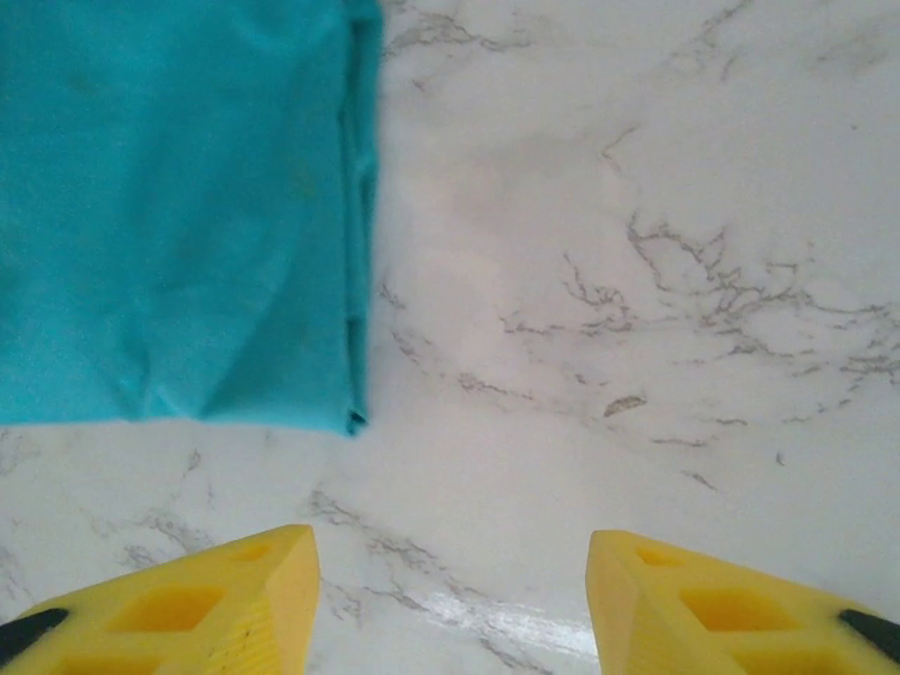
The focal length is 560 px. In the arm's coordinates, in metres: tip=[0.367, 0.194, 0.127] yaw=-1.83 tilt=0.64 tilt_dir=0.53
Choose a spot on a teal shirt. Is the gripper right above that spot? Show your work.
Teal shirt: pixel (169, 211)
Where the gripper would land: (604, 446)
Offset right in the picture ≈ -0.182 m
Offset up in the picture ≈ 0.094 m
Picture right, in the arm's axes = (cos(yaw), sin(yaw)) = (cos(-1.83), sin(-1.83)) = (-0.256, -0.967)
Picture up, in the arm's axes = (-sin(yaw), cos(yaw)) = (0.967, -0.256)
Move = offset right * picture right + offset up * picture up = -0.182 * (-0.256, -0.967) + 0.094 * (0.967, -0.256) = (0.137, 0.152) m
New position = tip + move = (0.367, 0.194) + (0.137, 0.152) = (0.504, 0.346) m
Distance to move = sqrt(0.137^2 + 0.152^2) = 0.205 m
Lined up (within 0.02 m)? 0.205 >= 0.02, so no
